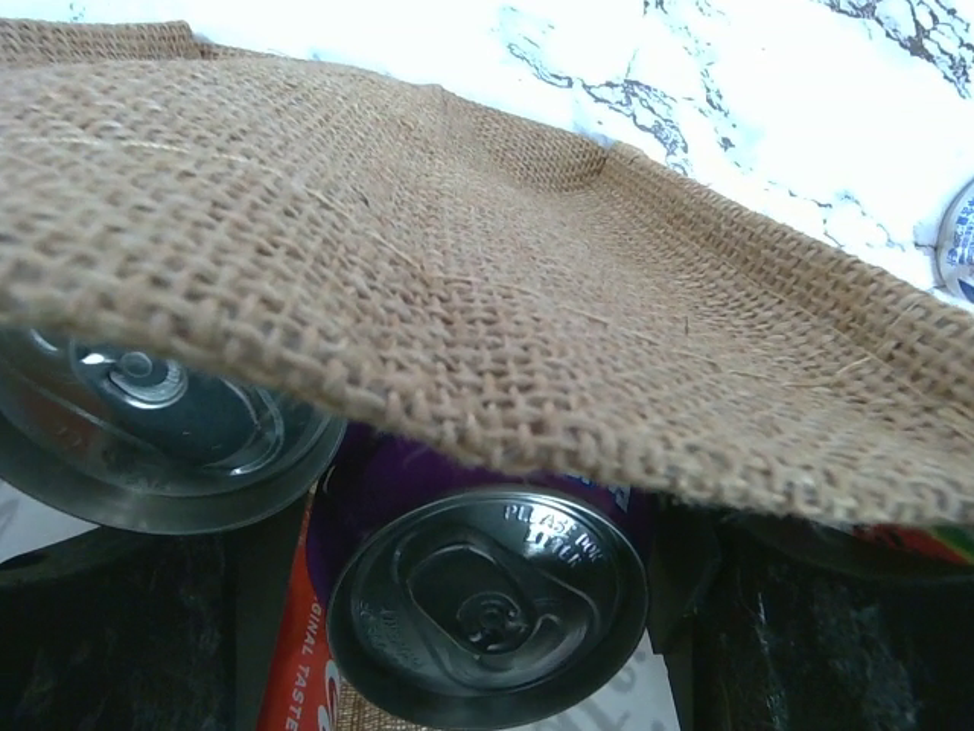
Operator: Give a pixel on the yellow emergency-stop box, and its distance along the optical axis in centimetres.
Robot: There isn't a yellow emergency-stop box in this view.
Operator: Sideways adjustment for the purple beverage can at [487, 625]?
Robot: right: 0.6 cm
